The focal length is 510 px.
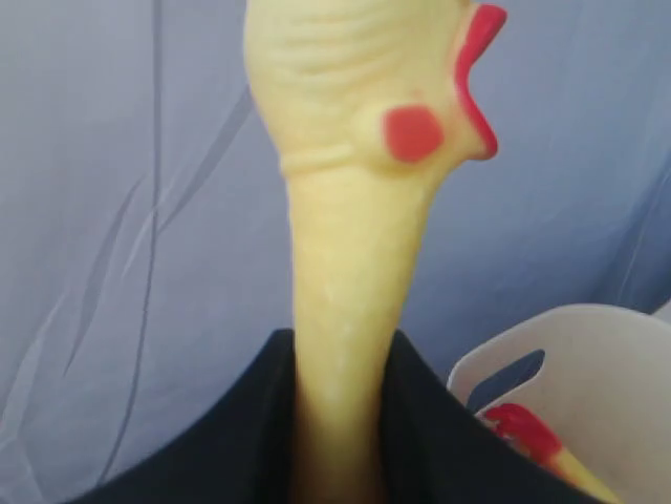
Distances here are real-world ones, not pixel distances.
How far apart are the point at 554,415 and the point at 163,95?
345 mm

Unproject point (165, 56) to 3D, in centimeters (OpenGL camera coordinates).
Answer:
(-8.9, 9.1, -27.4)

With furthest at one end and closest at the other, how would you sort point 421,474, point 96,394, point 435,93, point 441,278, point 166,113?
point 441,278 > point 96,394 > point 166,113 > point 435,93 > point 421,474

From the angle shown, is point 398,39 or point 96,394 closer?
point 398,39

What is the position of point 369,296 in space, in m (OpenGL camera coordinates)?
(0.007, -0.012, -0.094)

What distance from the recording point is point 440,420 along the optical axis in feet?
0.257

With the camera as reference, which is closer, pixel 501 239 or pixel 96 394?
pixel 96 394

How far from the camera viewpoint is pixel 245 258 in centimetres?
36.7

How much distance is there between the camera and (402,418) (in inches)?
3.22

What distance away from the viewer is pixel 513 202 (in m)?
0.538

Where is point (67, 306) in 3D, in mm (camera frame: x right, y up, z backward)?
(-152, -44, -297)

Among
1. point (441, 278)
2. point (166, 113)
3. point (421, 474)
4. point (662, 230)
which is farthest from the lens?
point (662, 230)

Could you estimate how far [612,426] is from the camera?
1.199 feet

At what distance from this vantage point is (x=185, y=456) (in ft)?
0.216

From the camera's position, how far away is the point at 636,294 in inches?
34.24

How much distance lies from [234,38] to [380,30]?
0.753 feet

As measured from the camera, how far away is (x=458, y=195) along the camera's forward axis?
0.484 m

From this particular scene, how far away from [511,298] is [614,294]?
289mm

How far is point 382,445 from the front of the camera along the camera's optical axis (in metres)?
0.072

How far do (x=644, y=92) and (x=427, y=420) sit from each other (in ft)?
2.075

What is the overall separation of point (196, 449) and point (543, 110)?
500 millimetres

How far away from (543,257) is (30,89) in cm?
55.9

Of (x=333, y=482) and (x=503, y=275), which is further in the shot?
(x=503, y=275)
